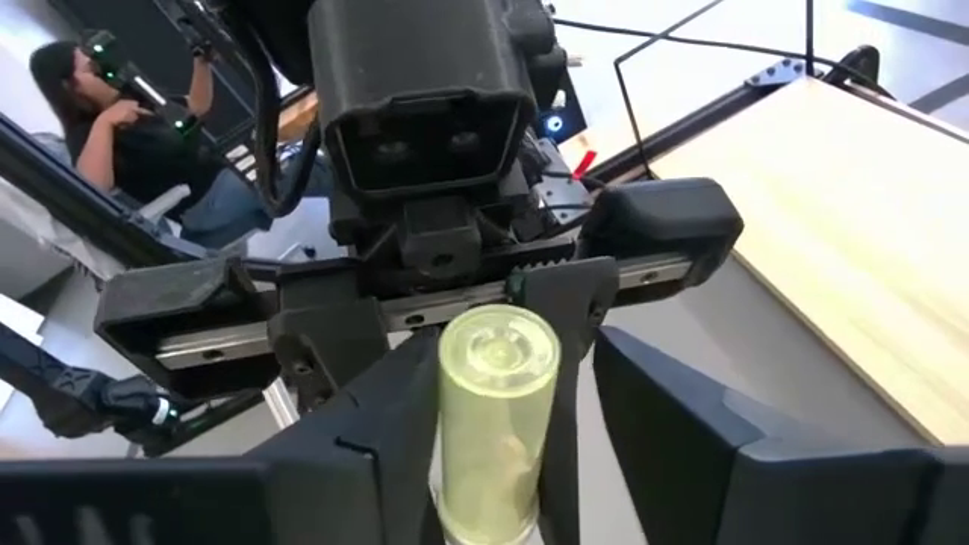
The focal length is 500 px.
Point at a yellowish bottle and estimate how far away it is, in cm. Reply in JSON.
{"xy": [500, 350], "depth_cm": 9.6}
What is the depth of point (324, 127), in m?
0.111
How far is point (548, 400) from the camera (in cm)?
9.6
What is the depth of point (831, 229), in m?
0.412
